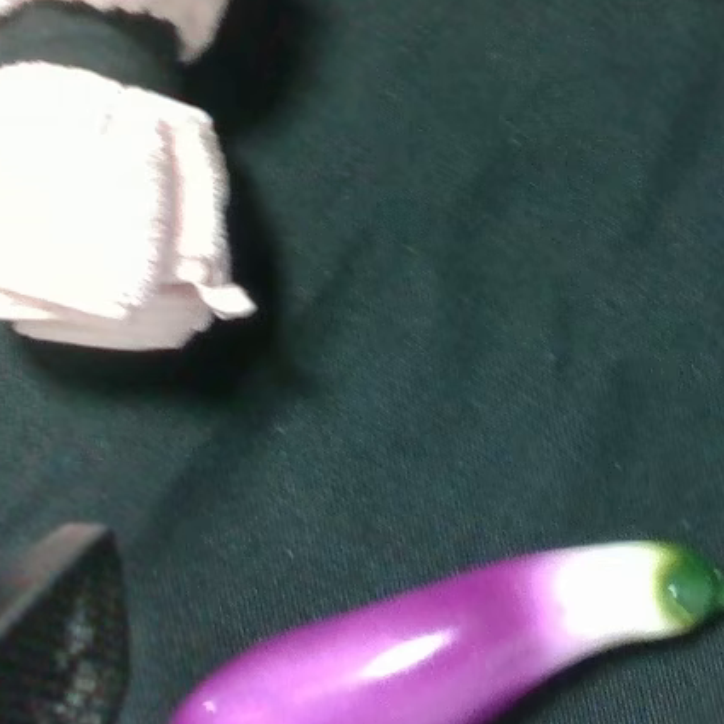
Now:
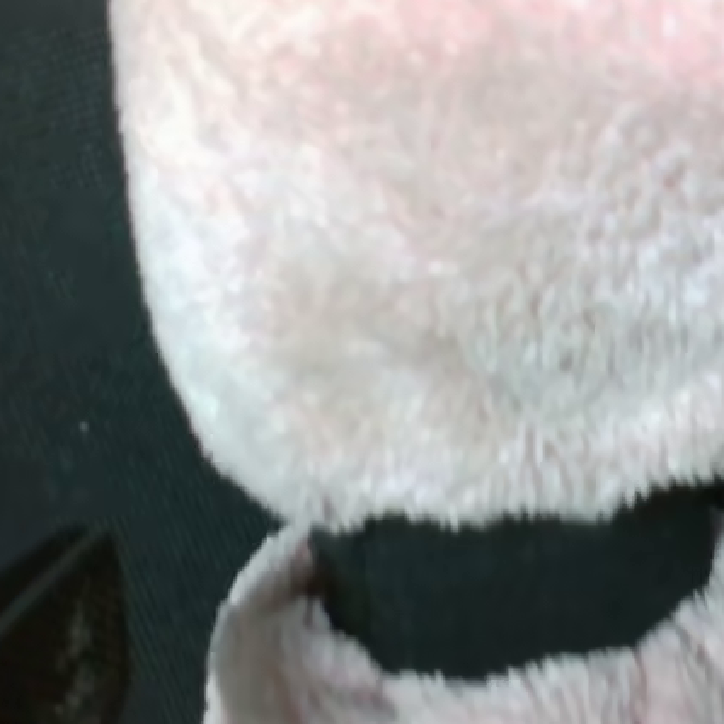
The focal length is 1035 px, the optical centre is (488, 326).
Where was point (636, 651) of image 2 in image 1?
[123, 86]
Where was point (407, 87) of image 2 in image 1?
out of view
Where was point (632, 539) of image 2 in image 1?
[128, 43]
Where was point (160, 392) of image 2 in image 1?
out of view
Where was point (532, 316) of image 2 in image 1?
out of view
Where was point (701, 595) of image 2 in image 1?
[165, 98]
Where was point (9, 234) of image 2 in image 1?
out of view
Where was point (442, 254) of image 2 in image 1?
out of view
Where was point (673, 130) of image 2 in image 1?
out of view
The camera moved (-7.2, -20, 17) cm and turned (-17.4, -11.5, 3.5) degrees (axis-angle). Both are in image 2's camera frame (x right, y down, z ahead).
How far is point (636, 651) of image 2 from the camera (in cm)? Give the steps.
Match in image 1: (123, 86)
Lens distortion: small
Corrected for the turn = (123, 86) rotated by (17.4, 11.5, -3.5) degrees = (291, -240)
Parallax in y = -240 - 651 = -891 px
Pixels from centre = -240 - 326 = -566 px
Depth = (focal length * move down - pixels from centre * move ahead) / parallax = (1035 * (-20) - (-566) * 17) / (-891) = (-20700 - (-9622)) / (-891) = -11078 / (-891) = 12.4 cm
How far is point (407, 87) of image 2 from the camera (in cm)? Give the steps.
Match in image 1: out of view, so can't triangulate
Estimated depth: about 9.3 cm
